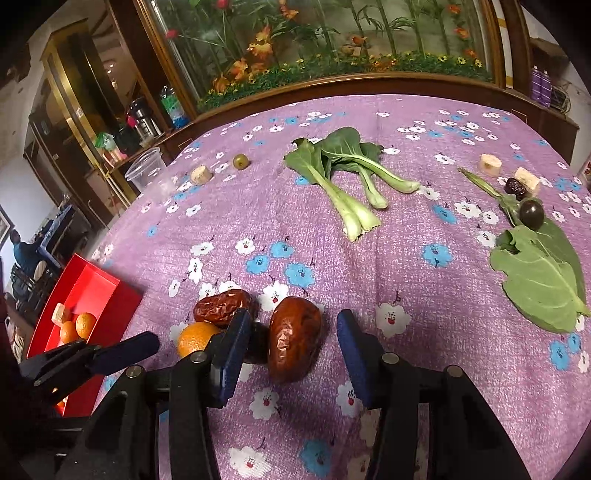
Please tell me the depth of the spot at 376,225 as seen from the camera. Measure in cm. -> 16.9 centimetres.
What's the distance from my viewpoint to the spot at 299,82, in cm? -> The spot at 299,82 sits about 91.5 centimetres away.
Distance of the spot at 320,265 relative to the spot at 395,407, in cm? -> About 11.8 centimetres apart.
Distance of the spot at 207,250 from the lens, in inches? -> 8.5 inches, roughly.
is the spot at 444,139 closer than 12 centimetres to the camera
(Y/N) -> N
